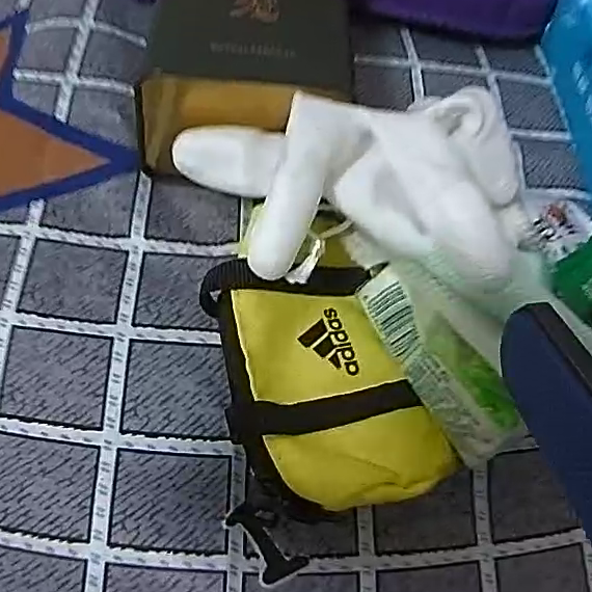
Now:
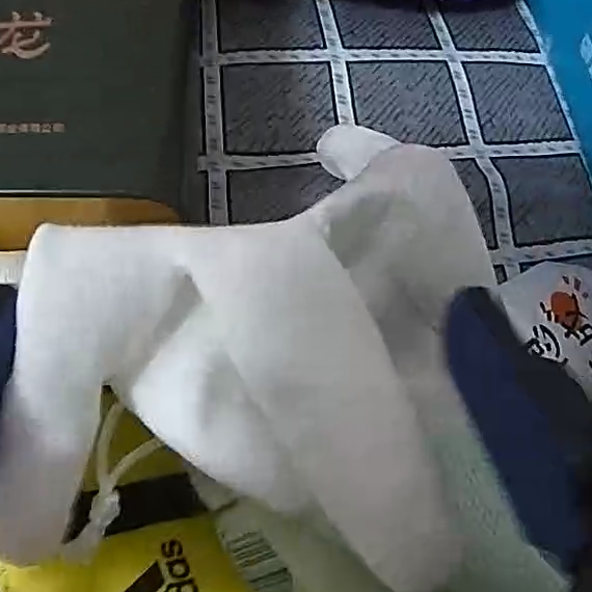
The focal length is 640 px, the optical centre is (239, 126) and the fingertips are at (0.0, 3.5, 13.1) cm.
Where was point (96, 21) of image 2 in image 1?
[303, 6]
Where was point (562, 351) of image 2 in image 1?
[555, 235]
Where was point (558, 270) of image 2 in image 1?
[553, 198]
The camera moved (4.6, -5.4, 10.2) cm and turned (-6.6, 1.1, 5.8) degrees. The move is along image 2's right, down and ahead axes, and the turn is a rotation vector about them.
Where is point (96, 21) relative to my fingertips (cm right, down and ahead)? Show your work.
Match in image 1: (303, 6)
Lens distortion: small
Corrected for the turn = (303, 6) rotated by (6.6, -1.1, -5.8) degrees = (276, -77)
Disparity in x = 276 - 96 = 180 px
Pixels from centre = 276 - 239 = 37 px
Depth = (focal length * move right - pixels from centre * move ahead) / disparity = (640 * 4.6 - 37 * 10.2) / 180 = (2944 - 377.4) / 180 = 2566.6 / 180 = 14.3 cm
Right of the camera = (x - centre x) * depth / focal length = (96 - 239) * 14.3 / 640 = -3.2 cm
Down from the camera = (y - centre y) * depth / focal length = (21 - 126) * 14.3 / 640 = -2.3 cm
Offset = (right, down, depth) - fingertips = (-3.2, -2.3, 14.3) - (0.0, 3.5, 13.1) = (-3.2, -5.8, 1.2) cm
Between the fingers? no
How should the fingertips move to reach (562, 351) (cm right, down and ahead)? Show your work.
Match in image 1: (555, 235)
Lens distortion: too large to triangulate
Estimated depth ≈ 13.8 cm
Right of the camera ≈ 8.1 cm
Down from the camera ≈ 5.6 cm
Offset = (right, down, depth) - fingertips = (8.1, 5.6, 13.8) - (0.0, 3.5, 13.1) = (8.1, 2.1, 0.7) cm
Between the fingers? no
